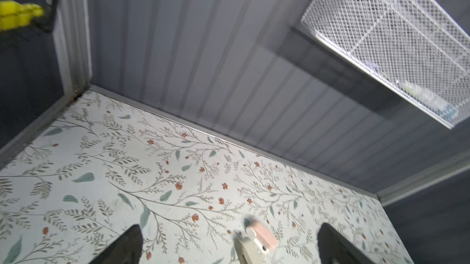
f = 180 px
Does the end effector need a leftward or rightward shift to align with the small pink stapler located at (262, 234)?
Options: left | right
right
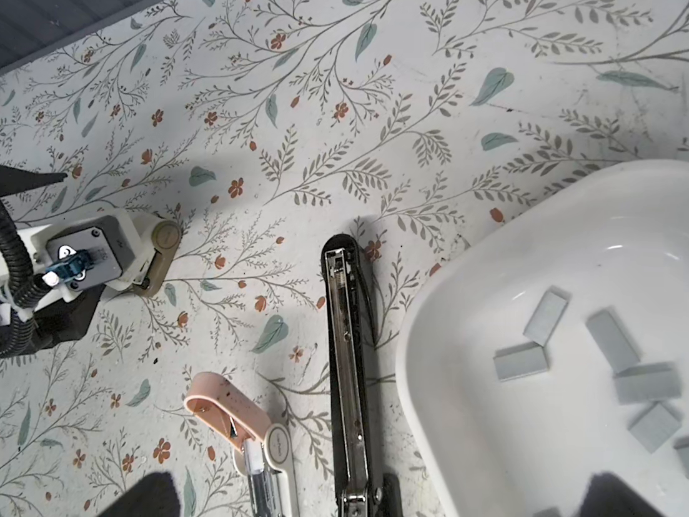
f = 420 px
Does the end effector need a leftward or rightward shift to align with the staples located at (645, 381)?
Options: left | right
right
